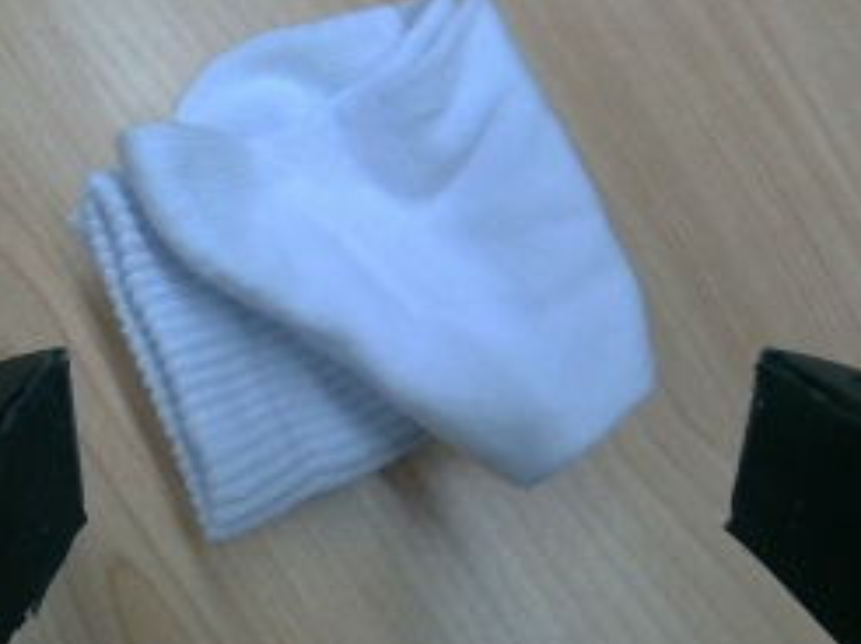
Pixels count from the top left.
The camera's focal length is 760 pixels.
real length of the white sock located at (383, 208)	101 millimetres
